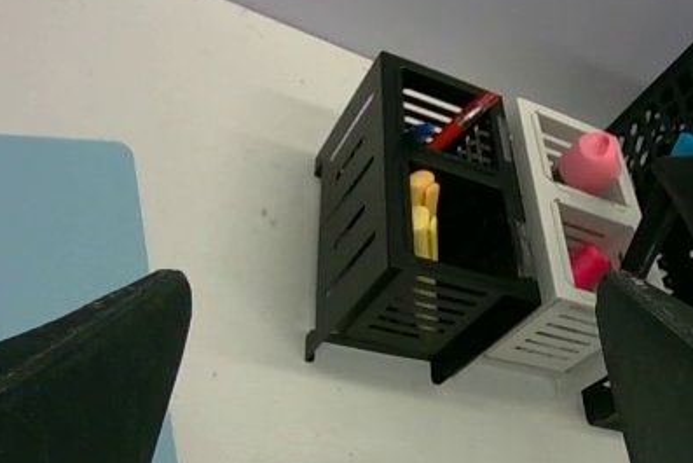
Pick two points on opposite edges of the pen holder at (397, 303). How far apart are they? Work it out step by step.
Real span ≈ 21.0 cm
Edges: (420, 359), (434, 71)
Span in the image = √((434 − 420)² + (359 − 71)²) = 288 px
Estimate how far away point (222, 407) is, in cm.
42.0
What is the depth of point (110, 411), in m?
0.113
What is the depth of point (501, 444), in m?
0.501
